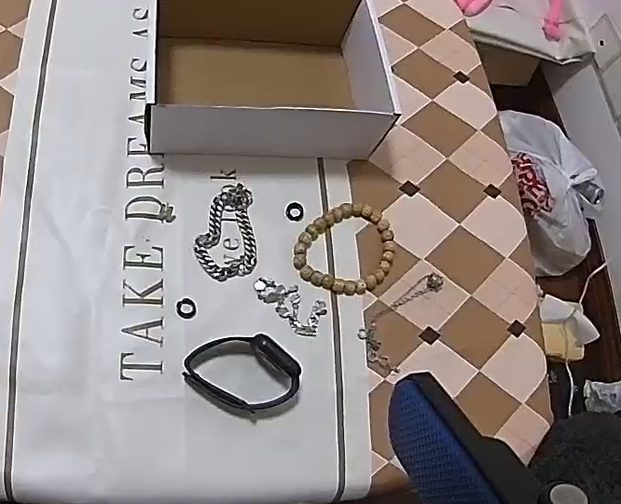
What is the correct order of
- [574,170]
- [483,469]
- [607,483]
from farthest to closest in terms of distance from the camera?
[574,170]
[607,483]
[483,469]

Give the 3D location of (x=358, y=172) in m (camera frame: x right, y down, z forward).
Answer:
(0.040, -0.062, 0.458)

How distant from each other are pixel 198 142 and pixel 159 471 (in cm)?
23.3

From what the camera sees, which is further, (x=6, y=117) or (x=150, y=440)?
(x=6, y=117)

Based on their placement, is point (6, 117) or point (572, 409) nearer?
point (6, 117)

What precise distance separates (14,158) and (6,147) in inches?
0.49

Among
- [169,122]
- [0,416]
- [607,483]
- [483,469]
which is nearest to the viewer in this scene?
[483,469]

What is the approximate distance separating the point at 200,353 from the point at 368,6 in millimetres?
296

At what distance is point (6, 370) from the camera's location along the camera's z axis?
1.096 feet

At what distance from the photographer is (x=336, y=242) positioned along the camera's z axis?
1.418 ft

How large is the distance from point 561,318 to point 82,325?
764 millimetres

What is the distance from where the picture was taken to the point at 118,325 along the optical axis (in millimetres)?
367

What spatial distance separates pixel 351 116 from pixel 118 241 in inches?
7.35

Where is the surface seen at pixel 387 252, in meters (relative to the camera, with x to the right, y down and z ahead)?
(0.059, 0.001, 0.434)

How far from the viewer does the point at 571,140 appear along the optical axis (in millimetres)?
1032

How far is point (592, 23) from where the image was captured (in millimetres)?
910

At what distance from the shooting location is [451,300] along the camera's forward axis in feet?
1.45

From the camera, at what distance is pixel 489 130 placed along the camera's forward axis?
0.51 meters

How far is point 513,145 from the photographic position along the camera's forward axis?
0.94m

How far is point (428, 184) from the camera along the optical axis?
0.47 metres

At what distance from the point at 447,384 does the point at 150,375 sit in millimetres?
218

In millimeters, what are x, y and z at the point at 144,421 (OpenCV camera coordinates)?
(-104, 113, 352)

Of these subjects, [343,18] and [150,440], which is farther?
[343,18]
